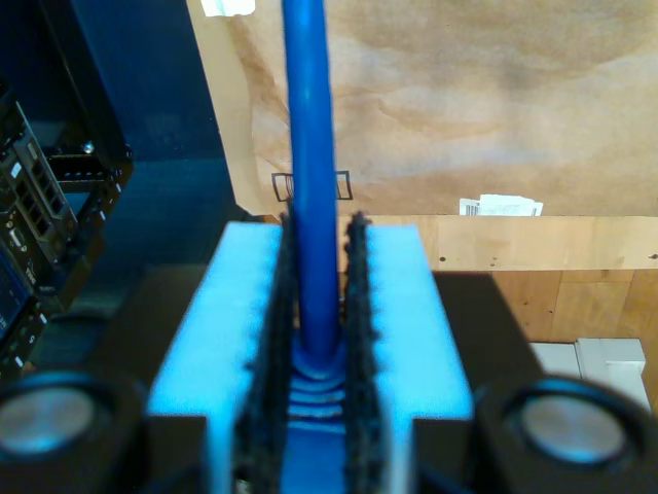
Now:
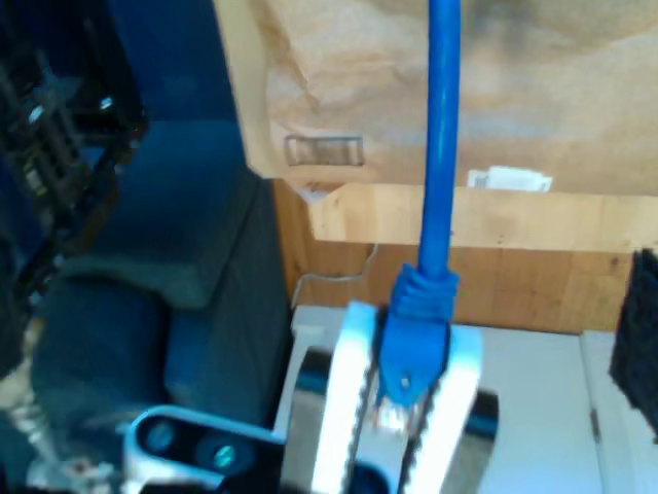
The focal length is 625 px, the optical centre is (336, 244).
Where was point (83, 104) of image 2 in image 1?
[64, 150]
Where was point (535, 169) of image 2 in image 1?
[526, 194]
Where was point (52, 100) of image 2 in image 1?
[33, 153]
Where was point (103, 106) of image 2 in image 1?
[85, 151]
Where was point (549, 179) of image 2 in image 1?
[540, 204]
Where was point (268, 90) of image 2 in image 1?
[253, 127]
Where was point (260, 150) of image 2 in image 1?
[247, 188]
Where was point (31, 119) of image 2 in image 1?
[12, 176]
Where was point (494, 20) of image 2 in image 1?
[478, 49]
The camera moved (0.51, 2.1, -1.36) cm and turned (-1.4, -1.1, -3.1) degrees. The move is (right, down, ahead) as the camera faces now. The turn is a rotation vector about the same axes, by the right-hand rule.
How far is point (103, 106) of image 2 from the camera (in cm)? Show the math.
Match in image 1: (85, 151)
Lens distortion: small
Without the rotation = (85, 151) rotated by (1.4, 1.1, 3.1) degrees = (104, 123)
Parallax in y = 123 - 106 = 17 px
Pixels from centre = 123 - 244 = -121 px
Depth = (focal length · move down - pixels from centre · move ahead) / parallax = (625 · 2.1 - (-121) · (-1.36)) / 17 = (1312.5 - 164.56) / 17 = 1147.94 / 17 = 67.5 cm
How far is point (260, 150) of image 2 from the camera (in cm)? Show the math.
Match in image 1: (247, 188)
Lens distortion: small
Without the rotation = (247, 188) rotated by (1.4, 1.1, 3.1) degrees = (263, 168)
Parallax in y = 168 - 150 = 18 px
Pixels from centre = 168 - 244 = -76 px
Depth = (focal length · move down - pixels from centre · move ahead) / parallax = (625 · 2.1 - (-76) · (-1.36)) / 18 = (1312.5 - 103.36) / 18 = 1209.14 / 18 = 67.2 cm
